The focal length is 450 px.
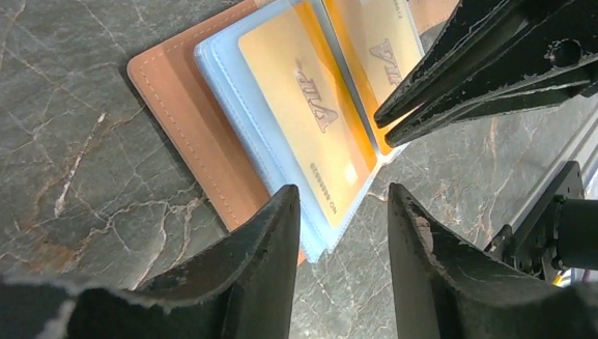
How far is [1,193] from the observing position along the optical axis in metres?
0.13

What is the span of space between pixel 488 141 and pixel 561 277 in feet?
0.55

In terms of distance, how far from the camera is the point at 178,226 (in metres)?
0.16

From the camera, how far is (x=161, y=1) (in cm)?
15.7

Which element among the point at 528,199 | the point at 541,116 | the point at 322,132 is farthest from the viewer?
the point at 541,116

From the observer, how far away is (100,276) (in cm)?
14.6

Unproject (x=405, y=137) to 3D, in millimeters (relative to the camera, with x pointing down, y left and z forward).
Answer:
(-13, -42, 174)

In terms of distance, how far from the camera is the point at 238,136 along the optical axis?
0.517 ft

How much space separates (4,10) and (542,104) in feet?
0.61

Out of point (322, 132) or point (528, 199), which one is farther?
point (528, 199)

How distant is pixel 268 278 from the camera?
9.0cm

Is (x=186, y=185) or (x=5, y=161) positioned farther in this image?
(x=186, y=185)

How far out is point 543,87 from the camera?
0.15 m

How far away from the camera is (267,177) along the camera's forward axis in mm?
164

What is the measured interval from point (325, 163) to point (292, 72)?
1.57 inches

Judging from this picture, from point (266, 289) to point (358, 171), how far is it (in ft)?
0.41

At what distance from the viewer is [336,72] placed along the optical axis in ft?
0.65

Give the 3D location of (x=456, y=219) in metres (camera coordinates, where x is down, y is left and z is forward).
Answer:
(0.033, -0.105, 0.292)

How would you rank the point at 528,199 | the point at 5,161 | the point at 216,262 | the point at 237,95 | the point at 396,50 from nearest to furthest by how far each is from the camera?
the point at 216,262 < the point at 5,161 < the point at 237,95 < the point at 396,50 < the point at 528,199

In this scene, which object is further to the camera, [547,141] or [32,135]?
[547,141]

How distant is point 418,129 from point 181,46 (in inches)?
3.57

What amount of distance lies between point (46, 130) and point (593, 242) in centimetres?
39.1

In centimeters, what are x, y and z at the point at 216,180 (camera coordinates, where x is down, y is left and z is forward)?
(0.4, 3.0, 16.8)
